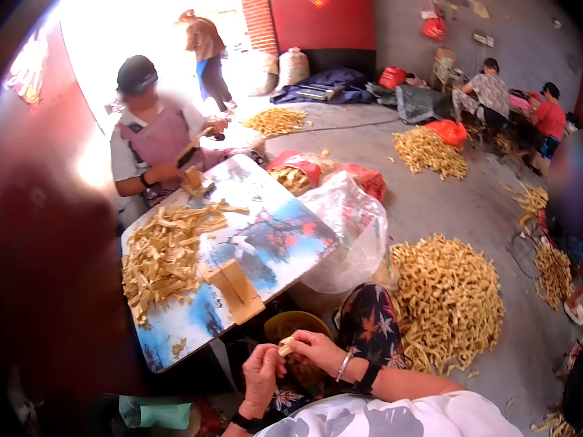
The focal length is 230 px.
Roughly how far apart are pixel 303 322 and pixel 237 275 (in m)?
0.389

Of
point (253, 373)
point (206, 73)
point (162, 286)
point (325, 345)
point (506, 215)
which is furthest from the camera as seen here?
point (206, 73)

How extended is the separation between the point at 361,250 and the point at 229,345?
47.9cm

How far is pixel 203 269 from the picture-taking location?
20.97 inches

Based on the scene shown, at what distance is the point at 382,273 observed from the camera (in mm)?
765

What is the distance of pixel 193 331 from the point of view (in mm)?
435

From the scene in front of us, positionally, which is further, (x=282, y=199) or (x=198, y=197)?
(x=198, y=197)

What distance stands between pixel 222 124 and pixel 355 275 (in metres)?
0.677

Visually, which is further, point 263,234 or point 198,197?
point 198,197

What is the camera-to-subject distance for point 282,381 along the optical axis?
460 mm

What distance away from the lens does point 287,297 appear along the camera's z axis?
0.920 meters

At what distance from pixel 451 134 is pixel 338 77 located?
1369 mm

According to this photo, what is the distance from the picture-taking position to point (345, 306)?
565mm

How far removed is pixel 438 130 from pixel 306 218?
1.515 meters

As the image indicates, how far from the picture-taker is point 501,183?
3.637 feet

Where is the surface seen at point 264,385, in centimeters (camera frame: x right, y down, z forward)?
(-5.2, 28.5, 30.8)

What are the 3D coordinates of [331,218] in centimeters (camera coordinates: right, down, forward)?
(11.6, -0.1, 64.8)

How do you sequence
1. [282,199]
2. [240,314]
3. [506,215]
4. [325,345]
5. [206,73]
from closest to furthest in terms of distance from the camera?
[325,345] → [240,314] → [282,199] → [506,215] → [206,73]

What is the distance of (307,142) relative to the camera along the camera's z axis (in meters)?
1.626

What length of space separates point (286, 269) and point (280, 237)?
92 mm

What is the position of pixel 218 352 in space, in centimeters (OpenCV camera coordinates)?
(-34.2, 59.4, 84.7)

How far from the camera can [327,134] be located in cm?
163.3

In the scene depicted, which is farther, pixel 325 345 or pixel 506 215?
pixel 506 215
